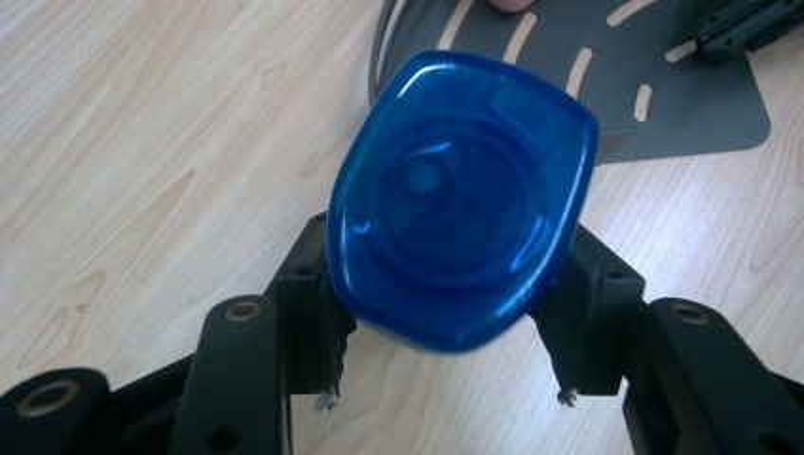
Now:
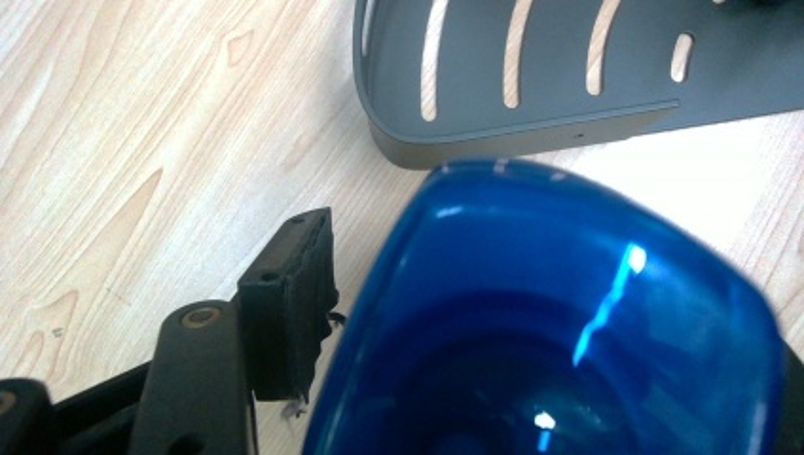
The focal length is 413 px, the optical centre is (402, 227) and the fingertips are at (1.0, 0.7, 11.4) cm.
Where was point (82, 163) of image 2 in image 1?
[126, 162]
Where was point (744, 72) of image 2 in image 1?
[695, 117]
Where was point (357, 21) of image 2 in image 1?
[373, 56]
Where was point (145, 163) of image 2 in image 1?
[180, 165]
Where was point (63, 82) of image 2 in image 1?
[119, 95]
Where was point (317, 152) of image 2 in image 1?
[330, 164]
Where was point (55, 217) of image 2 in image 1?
[95, 206]
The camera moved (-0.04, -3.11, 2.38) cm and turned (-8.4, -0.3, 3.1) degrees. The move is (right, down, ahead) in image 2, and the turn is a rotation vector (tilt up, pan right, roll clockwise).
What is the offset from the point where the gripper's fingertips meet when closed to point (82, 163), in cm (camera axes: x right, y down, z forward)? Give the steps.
Match in image 1: (126, 162)
Lens distortion: small
Without the rotation = (126, 162) rotated by (8.4, 0.3, -3.1) degrees = (116, 114)
Shift in y = 114 - 163 = -49 px
Pixels from centre = 114 - 227 = -113 px
Depth = (focal length * move down - pixels from centre * move ahead) / shift = (413 * (-3.11) - (-113) * 2.38) / (-49) = (-1284.43 - (-268.94)) / (-49) = -1015.49 / (-49) = 20.7 cm
Right of the camera = (x - centre x) * depth / focal length = (82 - 402) * 20.7 / 413 = -16.0 cm
Down from the camera = (y - centre y) * depth / focal length = (163 - 227) * 20.7 / 413 = -3.2 cm
Offset = (right, down, depth) - fingertips = (-16.0, -3.2, 20.7) - (1.0, 0.7, 11.4) = (-17.0, -3.9, 9.3) cm
Between the fingers? no
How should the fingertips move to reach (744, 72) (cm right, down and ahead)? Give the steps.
Match in image 1: (695, 117)
Lens distortion: small
Without the rotation = (695, 117) rotated by (8.4, 0.3, -3.1) degrees = (706, 31)
Shift in y = 31 - 72 = -41 px
Pixels from centre = 31 - 227 = -196 px
Depth = (focal length * move down - pixels from centre * move ahead) / shift = (413 * (-3.11) - (-196) * 2.38) / (-41) = (-1284.43 - (-466.48)) / (-41) = -817.95 / (-41) = 20.0 cm
Right of the camera ≈ 16.8 cm
Down from the camera ≈ -7.6 cm
Offset = (right, down, depth) - fingertips = (16.8, -7.6, 20.0) - (1.0, 0.7, 11.4) = (15.8, -8.3, 8.6) cm
Between the fingers? no
